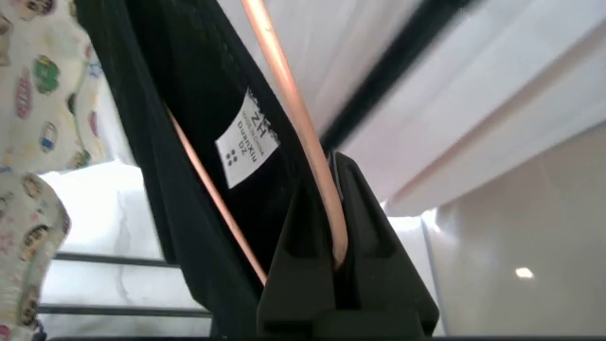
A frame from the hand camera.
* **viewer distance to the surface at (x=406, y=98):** 71.2 centimetres
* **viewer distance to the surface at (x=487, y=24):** 54.2 centimetres
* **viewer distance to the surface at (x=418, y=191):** 109.5 centimetres
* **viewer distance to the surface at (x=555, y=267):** 92.2 centimetres
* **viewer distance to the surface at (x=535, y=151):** 85.9 centimetres
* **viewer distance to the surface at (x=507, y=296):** 102.5 centimetres
